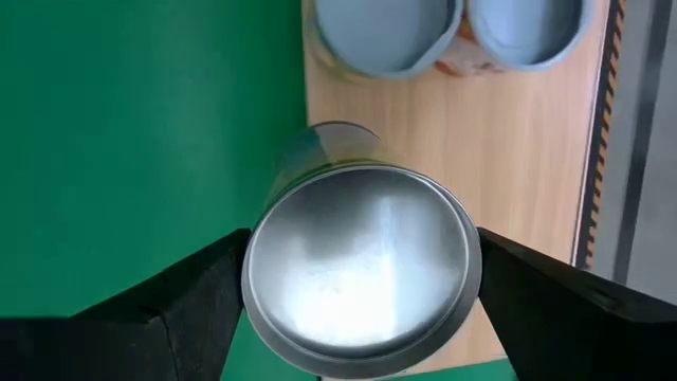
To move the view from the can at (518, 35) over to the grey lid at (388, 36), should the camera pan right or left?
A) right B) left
B
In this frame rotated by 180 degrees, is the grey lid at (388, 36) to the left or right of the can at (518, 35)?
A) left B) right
B
